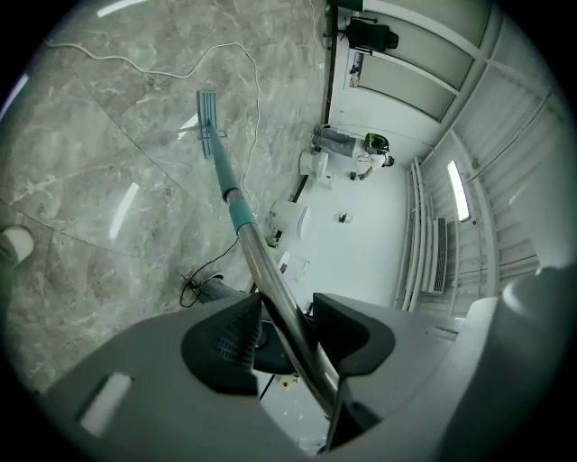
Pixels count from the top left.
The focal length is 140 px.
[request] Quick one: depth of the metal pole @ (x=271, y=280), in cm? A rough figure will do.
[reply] approximately 11 centimetres
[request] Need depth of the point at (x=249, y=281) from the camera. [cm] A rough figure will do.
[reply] approximately 204 centimetres
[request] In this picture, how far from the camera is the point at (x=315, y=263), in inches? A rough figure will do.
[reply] approximately 93 inches
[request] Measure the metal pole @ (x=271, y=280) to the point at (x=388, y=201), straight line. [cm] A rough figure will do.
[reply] approximately 340 centimetres
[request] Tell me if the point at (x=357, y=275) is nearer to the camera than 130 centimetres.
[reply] nope
